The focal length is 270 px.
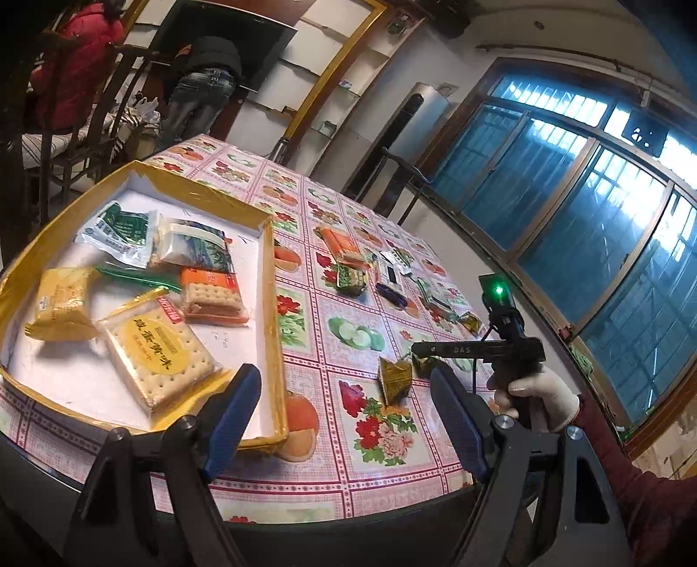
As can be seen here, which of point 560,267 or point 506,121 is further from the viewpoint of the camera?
point 506,121

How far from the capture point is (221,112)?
1.789 metres

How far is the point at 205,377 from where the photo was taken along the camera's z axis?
0.533 ft

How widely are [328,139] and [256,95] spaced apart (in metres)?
0.788

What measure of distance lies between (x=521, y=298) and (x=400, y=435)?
1244 mm

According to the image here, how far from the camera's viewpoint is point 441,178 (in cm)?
212.4

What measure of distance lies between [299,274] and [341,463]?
0.815 feet

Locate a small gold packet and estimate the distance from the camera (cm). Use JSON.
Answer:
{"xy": [394, 380], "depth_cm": 27.8}

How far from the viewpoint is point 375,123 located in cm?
207.2

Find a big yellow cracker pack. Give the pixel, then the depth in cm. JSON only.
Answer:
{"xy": [153, 353], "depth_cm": 14.3}

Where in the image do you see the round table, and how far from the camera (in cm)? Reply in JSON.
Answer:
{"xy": [392, 476], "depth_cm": 19.7}

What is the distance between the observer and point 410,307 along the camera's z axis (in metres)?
0.486

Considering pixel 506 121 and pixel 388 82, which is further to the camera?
pixel 388 82

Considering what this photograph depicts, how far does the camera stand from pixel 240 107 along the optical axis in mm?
1817

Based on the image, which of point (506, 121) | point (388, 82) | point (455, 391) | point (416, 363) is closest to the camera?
point (455, 391)

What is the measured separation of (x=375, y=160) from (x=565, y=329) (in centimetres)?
188.7

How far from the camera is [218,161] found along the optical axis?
0.504m

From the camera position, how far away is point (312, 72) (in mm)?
1731

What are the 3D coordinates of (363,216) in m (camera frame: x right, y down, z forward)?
(0.054, -0.232, 0.769)

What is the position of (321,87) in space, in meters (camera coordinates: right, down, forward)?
(-0.201, -1.769, 1.782)

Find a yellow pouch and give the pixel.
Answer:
(63, 305)

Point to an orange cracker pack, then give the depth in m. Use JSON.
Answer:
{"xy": [211, 297], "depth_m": 0.215}

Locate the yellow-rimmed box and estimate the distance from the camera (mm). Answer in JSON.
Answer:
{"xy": [273, 314], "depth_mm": 222}
